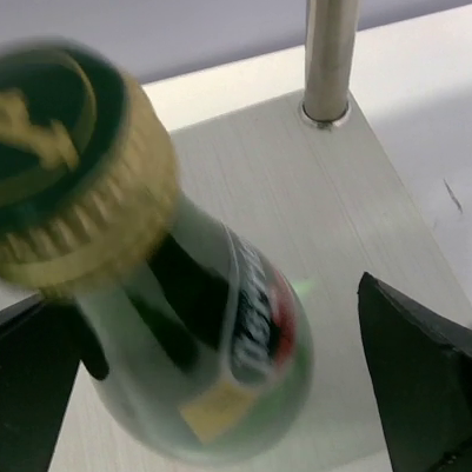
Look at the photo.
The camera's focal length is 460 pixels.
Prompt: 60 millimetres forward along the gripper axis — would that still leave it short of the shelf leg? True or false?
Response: true

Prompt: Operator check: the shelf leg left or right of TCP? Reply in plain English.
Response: The shelf leg? right.

